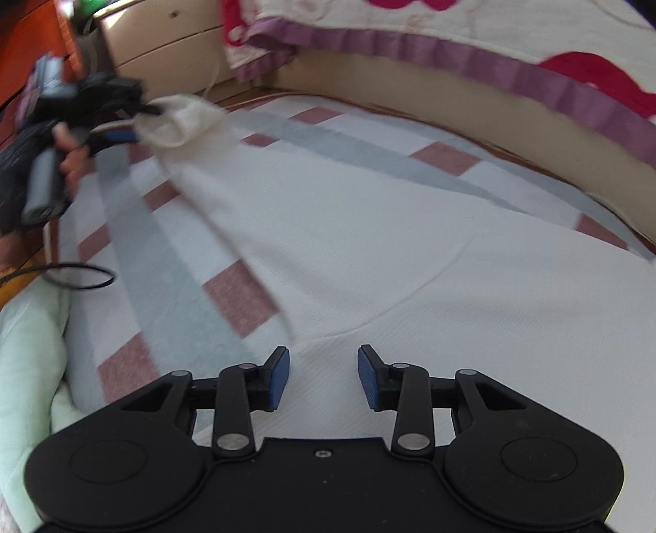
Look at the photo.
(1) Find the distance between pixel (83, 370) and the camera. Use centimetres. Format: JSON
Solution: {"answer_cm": 19.4}
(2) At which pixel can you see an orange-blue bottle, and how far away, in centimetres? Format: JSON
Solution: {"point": null, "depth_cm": null}
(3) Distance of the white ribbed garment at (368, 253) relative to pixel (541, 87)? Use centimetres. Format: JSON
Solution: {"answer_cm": 29.3}
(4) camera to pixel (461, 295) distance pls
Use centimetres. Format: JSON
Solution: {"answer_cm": 20.0}
